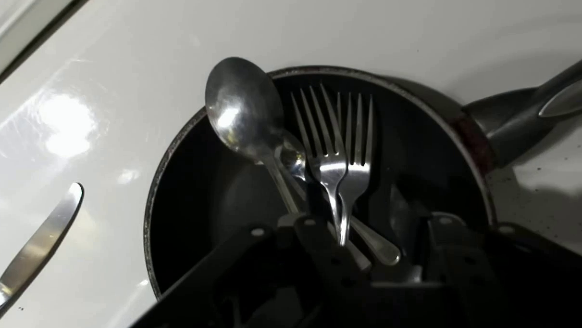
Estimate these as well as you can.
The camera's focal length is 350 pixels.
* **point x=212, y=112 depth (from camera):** 0.20 meters.
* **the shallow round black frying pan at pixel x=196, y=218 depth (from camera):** 0.24 meters.
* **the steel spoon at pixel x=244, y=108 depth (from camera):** 0.19 meters.
